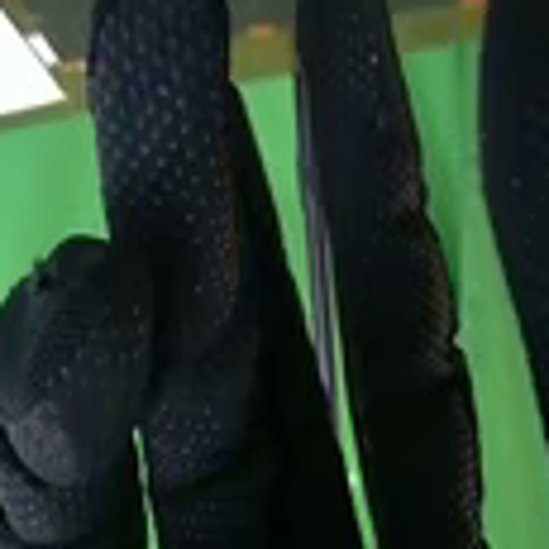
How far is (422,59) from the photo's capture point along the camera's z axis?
134.5 cm

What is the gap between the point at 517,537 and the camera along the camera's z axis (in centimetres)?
146.2

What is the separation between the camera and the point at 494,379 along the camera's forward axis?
4.597 ft

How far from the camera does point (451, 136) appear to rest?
4.398 feet

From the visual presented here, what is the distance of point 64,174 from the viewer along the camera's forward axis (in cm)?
129.6
